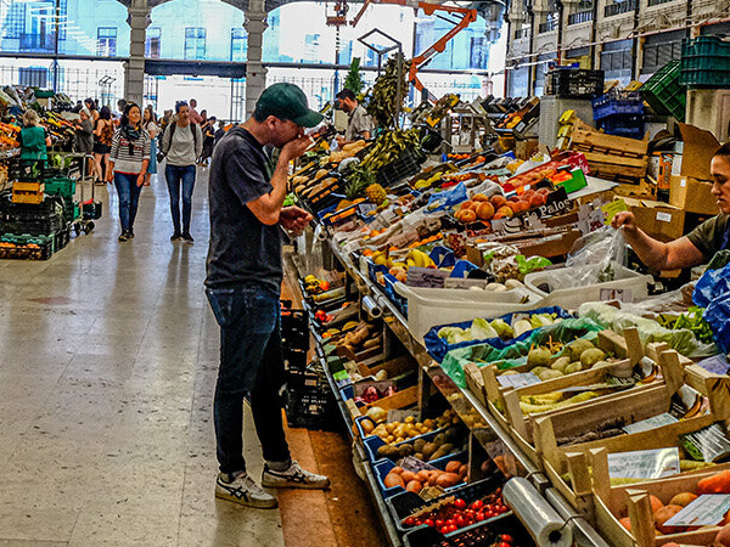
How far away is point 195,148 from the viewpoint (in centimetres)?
1279

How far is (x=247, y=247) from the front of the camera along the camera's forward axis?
4.39 meters

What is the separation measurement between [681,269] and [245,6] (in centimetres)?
3135

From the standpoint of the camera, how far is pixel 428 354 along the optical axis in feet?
14.8

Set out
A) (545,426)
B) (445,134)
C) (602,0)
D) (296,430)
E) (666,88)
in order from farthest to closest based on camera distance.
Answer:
(602,0) > (445,134) > (666,88) > (296,430) > (545,426)

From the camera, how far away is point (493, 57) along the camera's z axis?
36589 mm

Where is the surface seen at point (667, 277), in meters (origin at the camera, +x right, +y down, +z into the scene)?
(1.17, 0.01, 4.72)

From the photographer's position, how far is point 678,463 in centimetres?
282

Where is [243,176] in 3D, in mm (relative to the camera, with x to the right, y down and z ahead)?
(-466, -371, 4306)

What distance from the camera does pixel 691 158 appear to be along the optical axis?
6.49m

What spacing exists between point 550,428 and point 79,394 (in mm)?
3782

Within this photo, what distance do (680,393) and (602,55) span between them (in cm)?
2536

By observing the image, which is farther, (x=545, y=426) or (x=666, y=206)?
(x=666, y=206)

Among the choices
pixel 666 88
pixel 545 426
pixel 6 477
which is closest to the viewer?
pixel 545 426

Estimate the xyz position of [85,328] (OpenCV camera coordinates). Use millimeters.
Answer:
(-1957, 390, 7810)

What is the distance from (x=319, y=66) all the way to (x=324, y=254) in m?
25.6

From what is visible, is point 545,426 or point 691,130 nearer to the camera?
point 545,426

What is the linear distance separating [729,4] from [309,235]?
1173cm

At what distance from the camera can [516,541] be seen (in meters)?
3.27

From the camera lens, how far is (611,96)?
8.98 meters

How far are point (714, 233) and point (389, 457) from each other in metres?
1.51

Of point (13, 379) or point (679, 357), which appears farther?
point (13, 379)

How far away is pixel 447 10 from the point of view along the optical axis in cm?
1788
